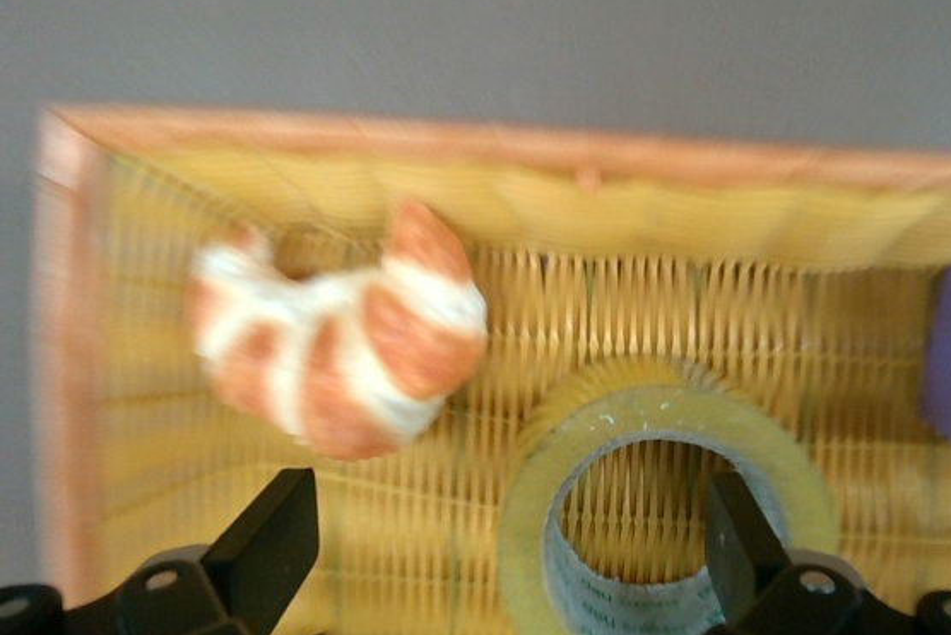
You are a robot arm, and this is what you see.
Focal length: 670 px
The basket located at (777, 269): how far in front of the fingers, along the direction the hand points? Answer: 9.2 centimeters
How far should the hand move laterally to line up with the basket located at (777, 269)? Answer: 9.6 centimeters to the right
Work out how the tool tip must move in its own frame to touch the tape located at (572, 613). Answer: 1.7 centimeters to the right, 6.2 centimeters down, 5.3 centimeters forward
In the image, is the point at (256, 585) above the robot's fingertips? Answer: No
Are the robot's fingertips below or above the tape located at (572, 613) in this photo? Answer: Above
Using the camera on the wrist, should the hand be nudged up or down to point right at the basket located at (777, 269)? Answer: Up
